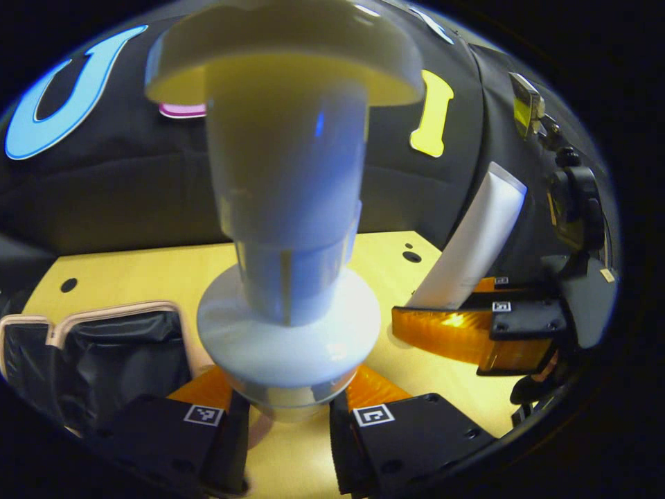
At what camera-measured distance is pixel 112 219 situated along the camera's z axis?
287 mm

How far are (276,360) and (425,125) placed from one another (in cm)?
62.6

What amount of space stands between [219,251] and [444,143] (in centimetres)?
69.0

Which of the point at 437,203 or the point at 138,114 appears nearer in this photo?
the point at 138,114

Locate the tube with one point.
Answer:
(474,242)

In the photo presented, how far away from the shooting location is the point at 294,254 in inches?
1.62

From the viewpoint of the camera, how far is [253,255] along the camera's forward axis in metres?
0.042

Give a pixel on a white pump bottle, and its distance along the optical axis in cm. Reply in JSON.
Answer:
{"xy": [291, 229], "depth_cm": 3.7}

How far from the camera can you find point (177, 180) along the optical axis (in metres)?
0.313

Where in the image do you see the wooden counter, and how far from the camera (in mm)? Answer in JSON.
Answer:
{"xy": [138, 274], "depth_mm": 337}

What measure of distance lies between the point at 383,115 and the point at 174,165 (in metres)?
0.430

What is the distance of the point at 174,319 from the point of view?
236 millimetres

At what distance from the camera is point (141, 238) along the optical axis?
14.20 inches

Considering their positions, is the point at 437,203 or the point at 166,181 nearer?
the point at 166,181

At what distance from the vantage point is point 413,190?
23.81 inches

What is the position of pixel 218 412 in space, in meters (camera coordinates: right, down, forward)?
(-0.039, 0.071, 0.055)

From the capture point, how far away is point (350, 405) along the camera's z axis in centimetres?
7.1

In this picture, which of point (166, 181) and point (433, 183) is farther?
point (433, 183)

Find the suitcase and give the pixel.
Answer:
[104, 353]

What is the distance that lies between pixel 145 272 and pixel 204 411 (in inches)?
17.69

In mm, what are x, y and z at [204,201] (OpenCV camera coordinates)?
(-243, -108, 372)
